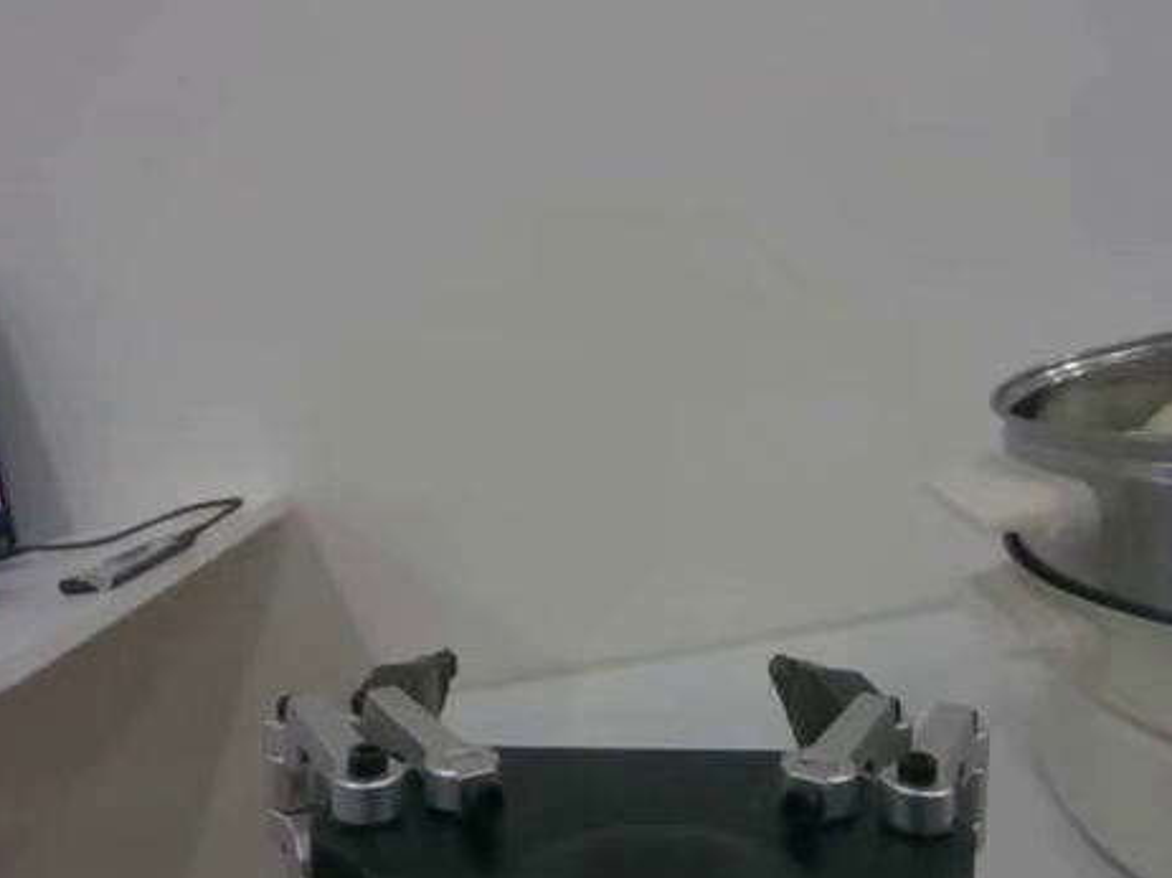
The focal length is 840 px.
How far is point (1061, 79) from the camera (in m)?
0.606
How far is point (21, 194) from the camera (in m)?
0.692
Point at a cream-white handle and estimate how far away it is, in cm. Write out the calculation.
Location: (1015, 498)
Opposite edges: (940, 475), (1094, 526)
Apparent span = √((1094 − 940)² + (526 − 475)²) = 162 px
Real span ≈ 7.5 cm
Distance = focal length × real span ÷ apparent span = 840 × 7.5 ÷ 162 = 38.9 cm
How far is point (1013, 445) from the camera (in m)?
0.396
